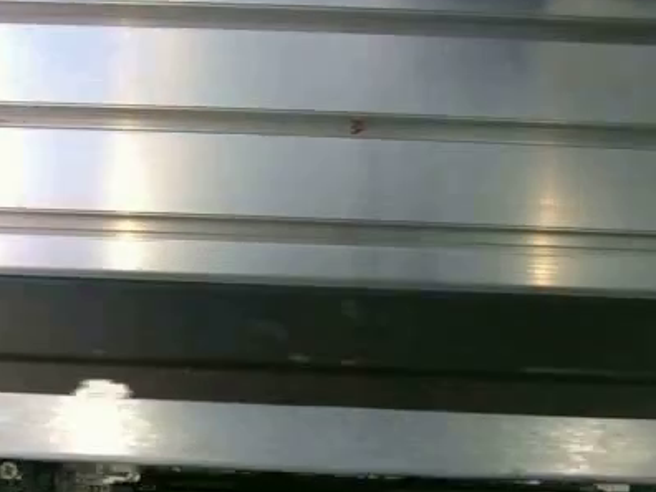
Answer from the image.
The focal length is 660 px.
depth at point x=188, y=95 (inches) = 9.7
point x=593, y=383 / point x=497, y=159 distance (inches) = 7.8
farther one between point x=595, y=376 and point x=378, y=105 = point x=378, y=105
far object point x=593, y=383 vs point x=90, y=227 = point x=90, y=227
